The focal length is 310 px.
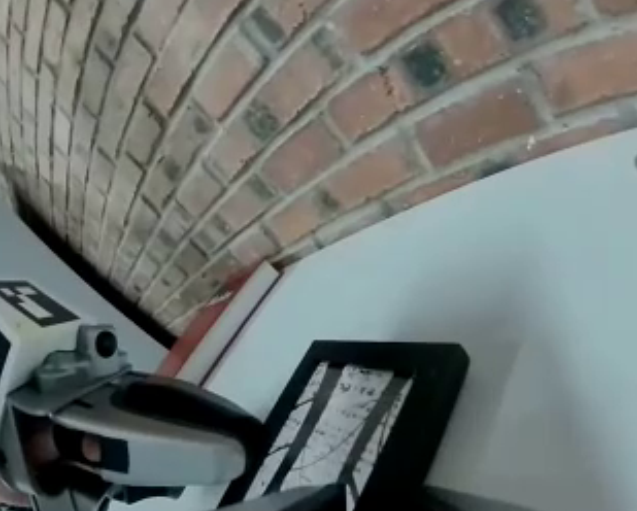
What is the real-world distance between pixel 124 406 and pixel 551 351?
0.22m

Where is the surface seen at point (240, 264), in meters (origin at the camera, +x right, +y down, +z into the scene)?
(-0.137, 0.014, 0.557)

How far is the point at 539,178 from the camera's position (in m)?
0.21

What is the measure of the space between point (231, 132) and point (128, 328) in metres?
0.76

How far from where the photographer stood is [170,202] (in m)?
0.53

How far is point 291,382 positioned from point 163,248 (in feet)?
1.85

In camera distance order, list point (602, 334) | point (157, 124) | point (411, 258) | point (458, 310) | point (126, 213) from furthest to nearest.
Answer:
point (126, 213) → point (157, 124) → point (411, 258) → point (458, 310) → point (602, 334)

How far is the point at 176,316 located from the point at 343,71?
0.81 meters

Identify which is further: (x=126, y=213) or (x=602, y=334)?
(x=126, y=213)

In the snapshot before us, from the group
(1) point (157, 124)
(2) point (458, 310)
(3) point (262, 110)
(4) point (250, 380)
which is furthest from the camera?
(1) point (157, 124)

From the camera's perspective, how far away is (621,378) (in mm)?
73

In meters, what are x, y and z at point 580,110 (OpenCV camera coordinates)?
(0.198, -0.131, 0.198)

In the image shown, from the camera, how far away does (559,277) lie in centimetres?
12.9

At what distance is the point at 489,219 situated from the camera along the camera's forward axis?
0.703 ft

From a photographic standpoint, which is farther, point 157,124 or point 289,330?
point 157,124

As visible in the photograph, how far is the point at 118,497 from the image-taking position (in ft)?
0.55

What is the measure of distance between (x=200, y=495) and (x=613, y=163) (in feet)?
1.29

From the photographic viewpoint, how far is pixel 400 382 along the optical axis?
0.424ft

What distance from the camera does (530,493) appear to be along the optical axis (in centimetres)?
6.7

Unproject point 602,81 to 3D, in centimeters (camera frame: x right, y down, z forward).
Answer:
(20.3, -15.1, 17.6)

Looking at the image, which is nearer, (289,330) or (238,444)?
(238,444)

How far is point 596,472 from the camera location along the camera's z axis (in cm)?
5.7

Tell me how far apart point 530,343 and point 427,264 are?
0.376ft
